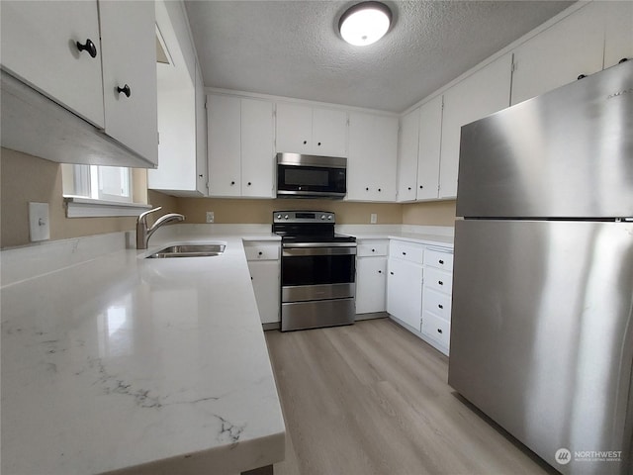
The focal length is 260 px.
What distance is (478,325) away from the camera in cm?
141

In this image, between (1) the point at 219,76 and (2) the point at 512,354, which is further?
(1) the point at 219,76

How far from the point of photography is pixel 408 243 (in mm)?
2539

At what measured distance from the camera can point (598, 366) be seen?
0.96m

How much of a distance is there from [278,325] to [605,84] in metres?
2.54

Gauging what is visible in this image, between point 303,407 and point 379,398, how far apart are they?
457mm

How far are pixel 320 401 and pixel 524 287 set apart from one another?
4.04 feet

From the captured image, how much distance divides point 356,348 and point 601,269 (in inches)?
64.0

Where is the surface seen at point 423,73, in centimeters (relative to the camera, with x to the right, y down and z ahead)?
(89, -136, 219)

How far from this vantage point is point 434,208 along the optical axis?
2924 millimetres

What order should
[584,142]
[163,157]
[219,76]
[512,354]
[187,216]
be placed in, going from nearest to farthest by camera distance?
[584,142] < [512,354] < [163,157] < [219,76] < [187,216]

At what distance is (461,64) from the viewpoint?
2.07 m

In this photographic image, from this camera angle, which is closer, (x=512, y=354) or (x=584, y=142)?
(x=584, y=142)

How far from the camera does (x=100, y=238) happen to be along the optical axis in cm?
118

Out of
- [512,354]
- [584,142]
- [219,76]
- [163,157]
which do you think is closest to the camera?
[584,142]

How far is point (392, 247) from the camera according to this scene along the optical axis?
9.14ft

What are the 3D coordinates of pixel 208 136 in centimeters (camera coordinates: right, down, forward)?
(-102, -96, 248)

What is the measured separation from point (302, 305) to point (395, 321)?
1.03 metres

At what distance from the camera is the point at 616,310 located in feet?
3.02

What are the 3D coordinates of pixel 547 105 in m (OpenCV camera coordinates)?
(0.98, -0.56, 1.12)

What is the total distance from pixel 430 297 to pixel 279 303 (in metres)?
1.36

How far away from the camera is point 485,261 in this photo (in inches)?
54.3

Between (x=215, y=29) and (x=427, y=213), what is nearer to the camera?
(x=215, y=29)
